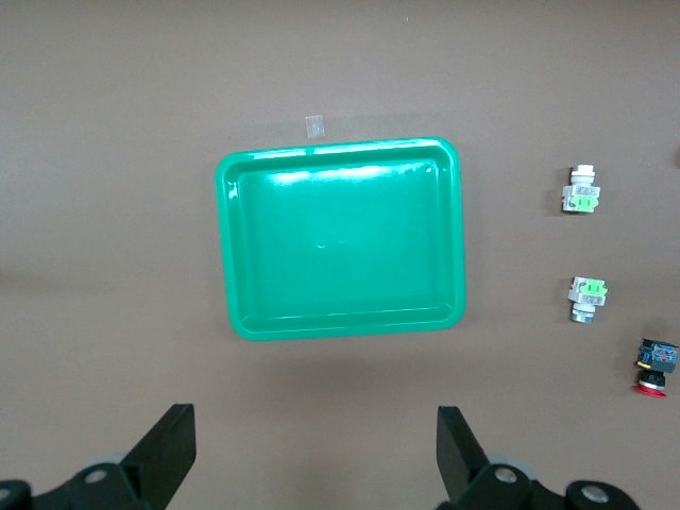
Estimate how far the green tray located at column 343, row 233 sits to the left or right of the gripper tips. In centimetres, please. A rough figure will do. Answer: Probably 1 cm right.
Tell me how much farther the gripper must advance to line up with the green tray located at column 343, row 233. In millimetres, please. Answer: Still 433 mm.
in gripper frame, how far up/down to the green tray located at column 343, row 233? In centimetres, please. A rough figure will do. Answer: Move 6 cm up.
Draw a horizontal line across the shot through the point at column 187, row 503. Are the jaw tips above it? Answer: Yes.
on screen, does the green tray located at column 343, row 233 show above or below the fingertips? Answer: The green tray located at column 343, row 233 appears above the fingertips in the picture.
